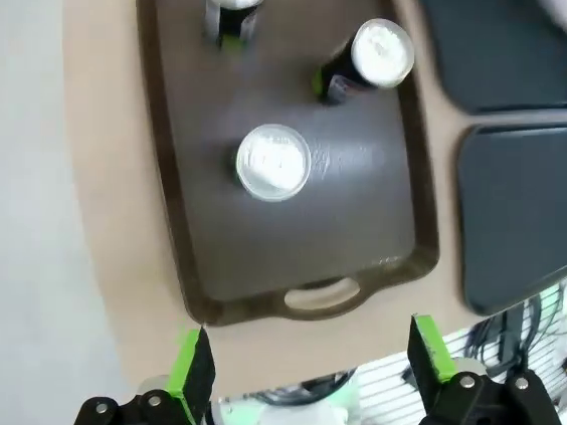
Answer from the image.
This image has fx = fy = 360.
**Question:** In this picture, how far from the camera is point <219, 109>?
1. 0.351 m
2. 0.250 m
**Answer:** 1. 0.351 m

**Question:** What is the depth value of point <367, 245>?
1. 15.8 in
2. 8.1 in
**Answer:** 1. 15.8 in

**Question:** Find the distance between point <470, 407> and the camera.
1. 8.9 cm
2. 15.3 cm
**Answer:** 1. 8.9 cm

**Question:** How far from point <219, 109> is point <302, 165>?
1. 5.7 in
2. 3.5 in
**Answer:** 1. 5.7 in

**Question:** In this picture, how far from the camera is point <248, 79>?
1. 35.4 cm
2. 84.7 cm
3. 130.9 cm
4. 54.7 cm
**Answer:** 1. 35.4 cm

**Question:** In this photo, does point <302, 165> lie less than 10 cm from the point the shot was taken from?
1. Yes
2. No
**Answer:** 2. No

